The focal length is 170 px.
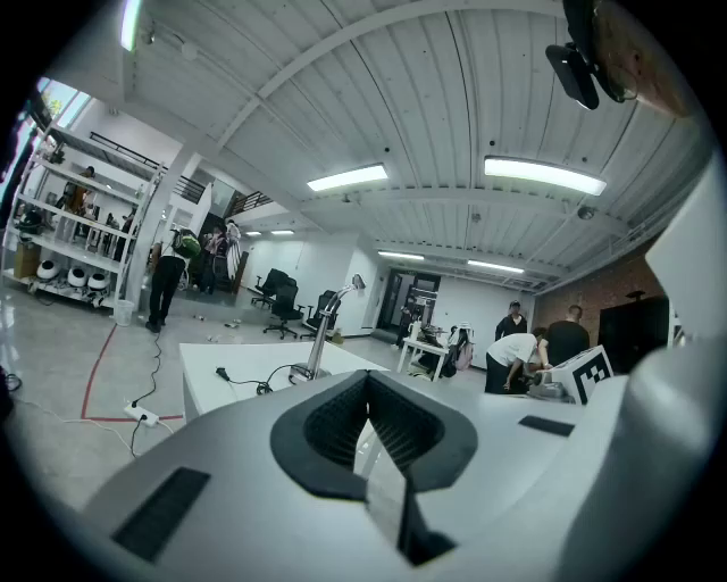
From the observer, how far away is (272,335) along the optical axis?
284.2 cm

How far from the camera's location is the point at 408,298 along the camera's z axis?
4.907 m

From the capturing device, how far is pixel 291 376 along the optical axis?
0.503 metres

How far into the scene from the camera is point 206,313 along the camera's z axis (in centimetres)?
241.8

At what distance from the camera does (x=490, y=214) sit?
226.5 centimetres

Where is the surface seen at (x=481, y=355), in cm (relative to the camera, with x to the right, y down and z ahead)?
(316.9, 182.4, 398.6)

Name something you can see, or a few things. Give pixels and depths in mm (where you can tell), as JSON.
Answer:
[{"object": "desk lamp", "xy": [324, 331], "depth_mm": 561}, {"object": "white table", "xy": [207, 392]}]

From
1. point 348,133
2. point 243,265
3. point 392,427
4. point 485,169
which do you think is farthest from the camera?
point 243,265

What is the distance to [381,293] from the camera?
521.1 centimetres

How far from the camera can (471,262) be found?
140.73 inches

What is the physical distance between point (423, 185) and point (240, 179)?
3.032 meters

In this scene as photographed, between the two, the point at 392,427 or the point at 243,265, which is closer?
the point at 392,427

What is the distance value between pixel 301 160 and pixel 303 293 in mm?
2958

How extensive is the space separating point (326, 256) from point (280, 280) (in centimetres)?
127.8

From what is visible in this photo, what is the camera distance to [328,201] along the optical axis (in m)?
3.063

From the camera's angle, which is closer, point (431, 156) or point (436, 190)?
point (431, 156)

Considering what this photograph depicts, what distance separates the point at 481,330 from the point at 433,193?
12.728ft

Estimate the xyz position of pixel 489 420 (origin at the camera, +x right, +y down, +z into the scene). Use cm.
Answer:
(4.6, 4.9, 4.6)
